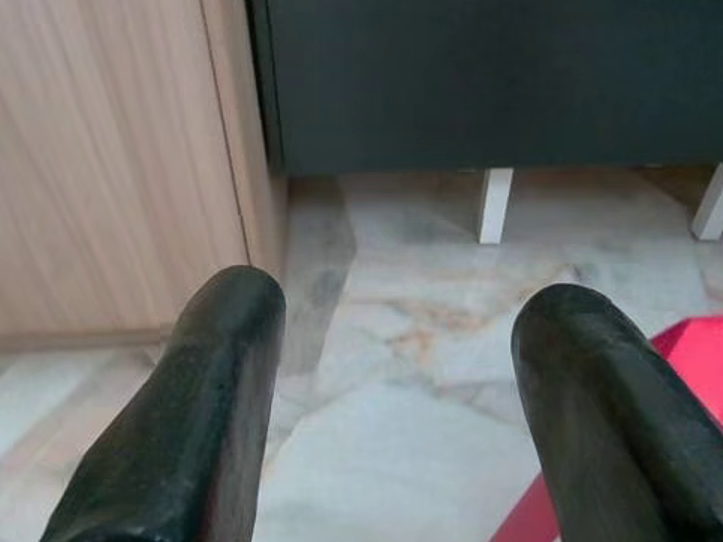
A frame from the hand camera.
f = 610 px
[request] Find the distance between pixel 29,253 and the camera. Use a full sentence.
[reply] In camera coordinates, pixel 29,253 has a depth of 72.6 cm.
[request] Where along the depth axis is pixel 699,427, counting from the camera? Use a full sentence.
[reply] Pixel 699,427 lies at roughly 6.5 cm from the camera.
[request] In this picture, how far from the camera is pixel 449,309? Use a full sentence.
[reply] Judging by eye, pixel 449,309 is 98.5 cm from the camera.
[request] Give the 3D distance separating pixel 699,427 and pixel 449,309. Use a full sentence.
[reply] The real-world distance between pixel 699,427 and pixel 449,309 is approximately 92.7 cm.
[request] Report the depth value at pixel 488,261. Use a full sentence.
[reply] The depth of pixel 488,261 is 107.0 cm.
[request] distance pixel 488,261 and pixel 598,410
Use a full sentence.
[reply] From pixel 488,261 to pixel 598,410 it is 101.6 cm.
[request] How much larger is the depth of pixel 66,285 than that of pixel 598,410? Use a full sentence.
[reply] The range offset of pixel 66,285 beyond pixel 598,410 is 68.9 cm.
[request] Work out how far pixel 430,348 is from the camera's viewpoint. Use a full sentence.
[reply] The camera sees pixel 430,348 at a depth of 92.1 cm.
